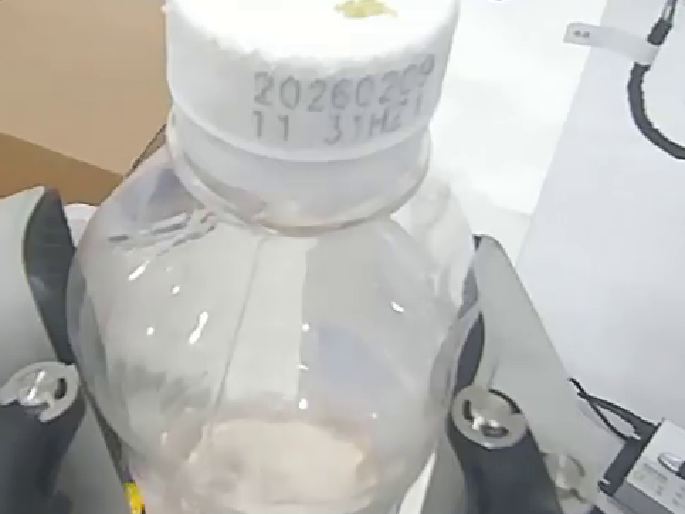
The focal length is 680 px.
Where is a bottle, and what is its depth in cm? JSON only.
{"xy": [265, 294], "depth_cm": 9.3}
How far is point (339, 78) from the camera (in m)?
0.07
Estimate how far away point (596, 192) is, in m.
1.42
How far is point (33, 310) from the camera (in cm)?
10.3
